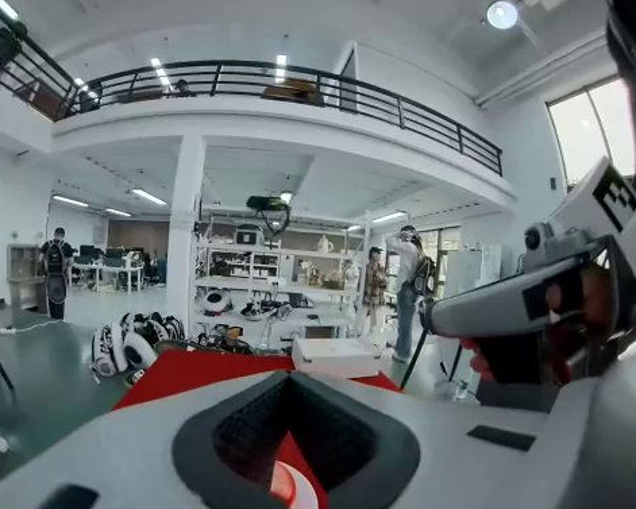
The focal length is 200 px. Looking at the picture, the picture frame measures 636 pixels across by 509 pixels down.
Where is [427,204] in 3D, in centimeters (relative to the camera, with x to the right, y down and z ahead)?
(267.5, -122.9, 477.2)

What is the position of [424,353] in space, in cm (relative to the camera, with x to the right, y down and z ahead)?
(171.8, 150.6, 288.4)

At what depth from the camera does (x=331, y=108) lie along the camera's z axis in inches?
99.40

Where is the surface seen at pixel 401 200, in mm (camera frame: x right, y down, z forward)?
(1740, -1122, 4137)

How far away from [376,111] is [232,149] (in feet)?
7.073

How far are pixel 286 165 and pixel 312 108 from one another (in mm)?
1244

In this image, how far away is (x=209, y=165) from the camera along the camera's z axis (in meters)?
3.112

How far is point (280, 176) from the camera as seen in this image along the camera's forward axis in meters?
3.646

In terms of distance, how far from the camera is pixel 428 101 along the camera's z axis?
3.138 meters

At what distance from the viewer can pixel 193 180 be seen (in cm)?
186.0

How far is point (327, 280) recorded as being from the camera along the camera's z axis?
240.5cm

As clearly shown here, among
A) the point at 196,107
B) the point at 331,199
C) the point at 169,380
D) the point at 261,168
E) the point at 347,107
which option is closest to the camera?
the point at 169,380

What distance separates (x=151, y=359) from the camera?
1112 mm

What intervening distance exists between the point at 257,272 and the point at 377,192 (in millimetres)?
4920

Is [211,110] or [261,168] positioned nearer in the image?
[211,110]

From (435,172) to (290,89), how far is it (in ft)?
7.306

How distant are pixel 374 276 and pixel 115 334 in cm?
345.8

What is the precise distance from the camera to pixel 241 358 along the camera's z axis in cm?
57.0

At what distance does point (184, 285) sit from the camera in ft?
6.016

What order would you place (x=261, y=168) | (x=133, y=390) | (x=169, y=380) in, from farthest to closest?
(x=261, y=168) → (x=169, y=380) → (x=133, y=390)

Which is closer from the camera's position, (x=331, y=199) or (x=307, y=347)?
(x=307, y=347)

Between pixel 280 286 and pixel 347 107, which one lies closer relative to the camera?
pixel 280 286

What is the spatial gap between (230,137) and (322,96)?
1.417 meters
